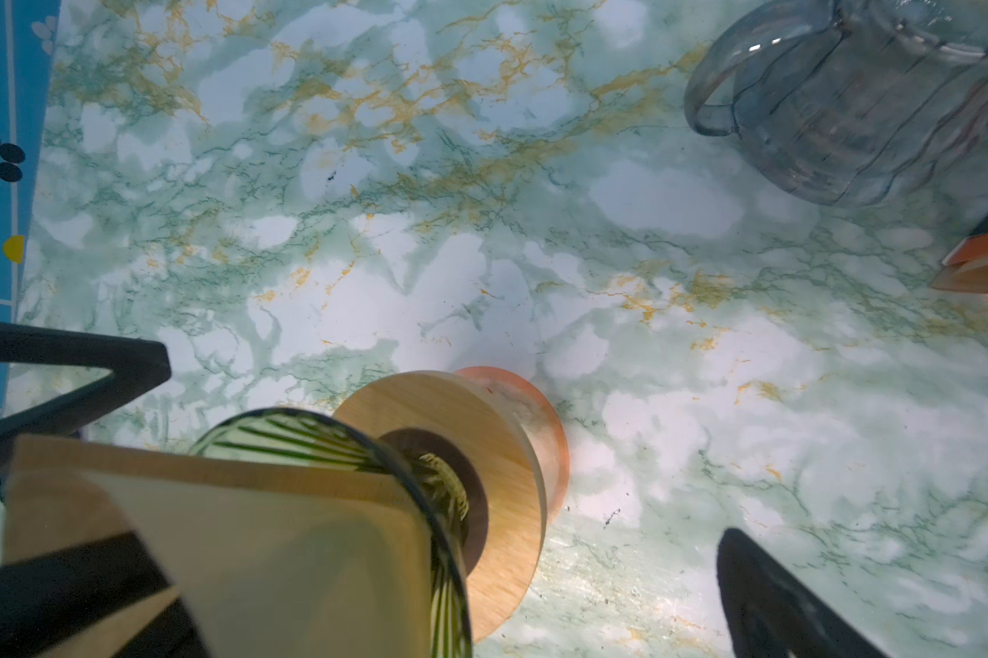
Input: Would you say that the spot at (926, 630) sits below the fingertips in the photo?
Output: yes
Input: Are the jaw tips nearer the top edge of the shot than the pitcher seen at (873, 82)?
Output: no
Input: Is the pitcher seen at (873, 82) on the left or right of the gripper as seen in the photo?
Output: right
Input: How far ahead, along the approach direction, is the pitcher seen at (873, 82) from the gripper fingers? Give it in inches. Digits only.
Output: 3.9
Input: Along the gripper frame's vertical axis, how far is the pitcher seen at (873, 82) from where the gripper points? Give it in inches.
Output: up by 4.0
